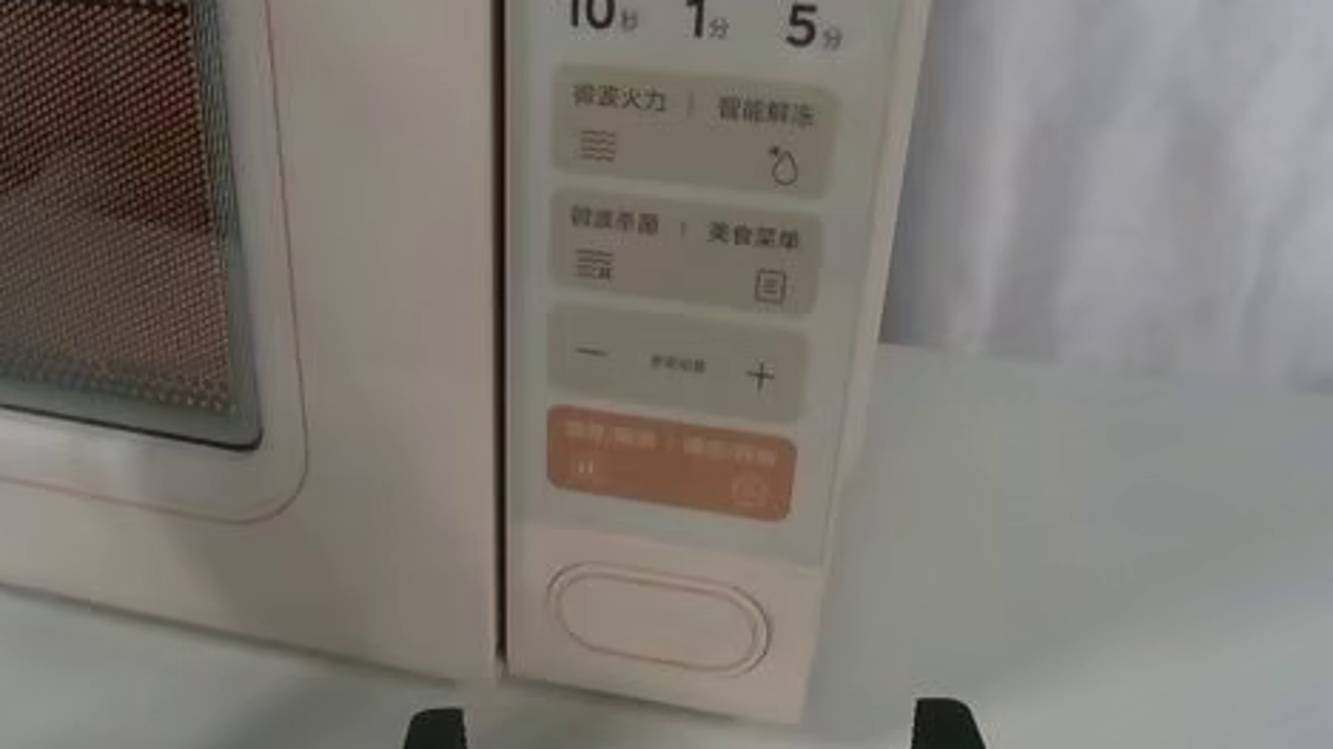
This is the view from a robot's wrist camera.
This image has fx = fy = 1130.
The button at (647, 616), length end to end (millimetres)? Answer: Best guess, 56 mm.
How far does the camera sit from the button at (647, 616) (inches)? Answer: The button at (647, 616) sits about 11.2 in away.
